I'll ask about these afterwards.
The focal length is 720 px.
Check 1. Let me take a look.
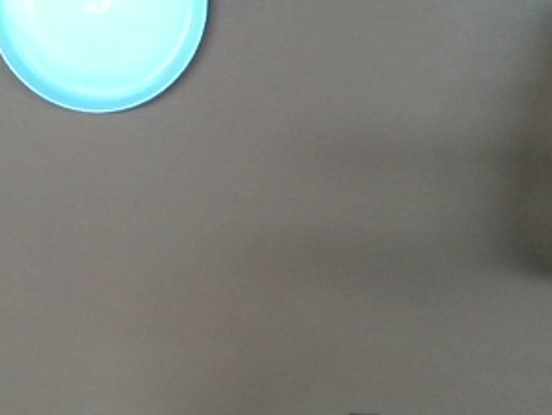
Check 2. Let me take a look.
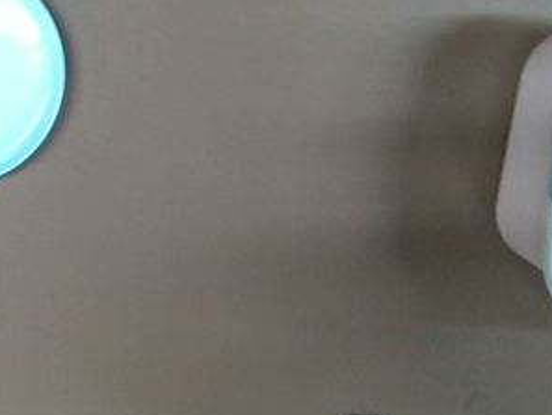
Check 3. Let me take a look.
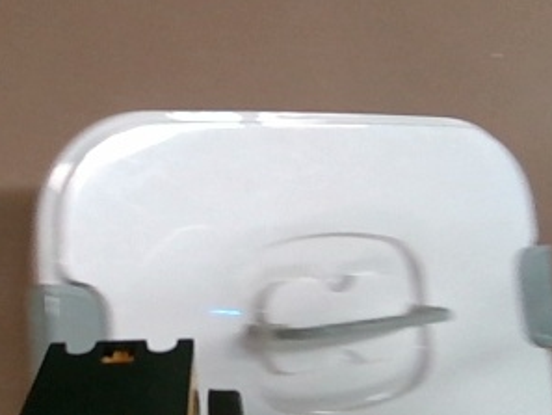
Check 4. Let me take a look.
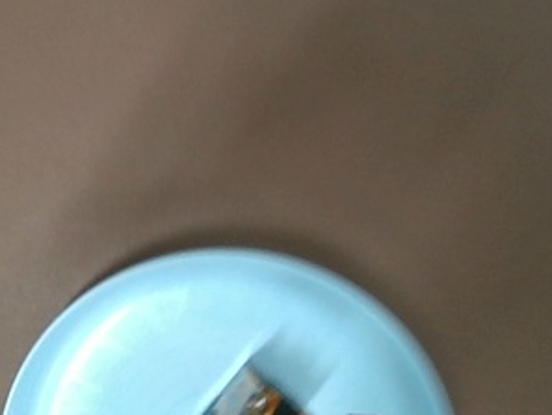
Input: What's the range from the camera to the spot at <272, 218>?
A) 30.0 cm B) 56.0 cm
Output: A)
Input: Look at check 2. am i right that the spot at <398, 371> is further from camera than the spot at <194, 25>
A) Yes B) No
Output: A)
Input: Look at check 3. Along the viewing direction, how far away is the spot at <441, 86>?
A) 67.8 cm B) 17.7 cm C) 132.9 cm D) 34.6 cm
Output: A)
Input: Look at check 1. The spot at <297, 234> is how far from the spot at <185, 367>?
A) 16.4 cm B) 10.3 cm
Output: A)
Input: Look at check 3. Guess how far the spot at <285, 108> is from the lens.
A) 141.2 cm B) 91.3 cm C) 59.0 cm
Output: C)
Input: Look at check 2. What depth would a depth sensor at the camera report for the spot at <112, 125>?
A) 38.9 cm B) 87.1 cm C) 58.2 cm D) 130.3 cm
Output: C)
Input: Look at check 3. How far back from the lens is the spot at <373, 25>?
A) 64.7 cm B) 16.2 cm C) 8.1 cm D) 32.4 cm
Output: A)
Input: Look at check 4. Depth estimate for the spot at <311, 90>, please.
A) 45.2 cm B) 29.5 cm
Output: B)
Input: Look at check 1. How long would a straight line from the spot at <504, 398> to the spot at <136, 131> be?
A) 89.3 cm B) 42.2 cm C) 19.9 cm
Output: B)
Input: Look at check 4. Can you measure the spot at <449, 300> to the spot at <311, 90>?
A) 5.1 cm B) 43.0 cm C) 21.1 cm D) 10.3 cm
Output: D)
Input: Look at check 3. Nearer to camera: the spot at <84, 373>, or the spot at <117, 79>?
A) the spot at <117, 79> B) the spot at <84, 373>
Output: B)
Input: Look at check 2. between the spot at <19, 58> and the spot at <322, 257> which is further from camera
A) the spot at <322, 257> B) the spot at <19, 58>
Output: A)
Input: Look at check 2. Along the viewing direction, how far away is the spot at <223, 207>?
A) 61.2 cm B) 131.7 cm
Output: A)
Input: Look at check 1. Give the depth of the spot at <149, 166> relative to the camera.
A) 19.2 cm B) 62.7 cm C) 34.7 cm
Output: B)
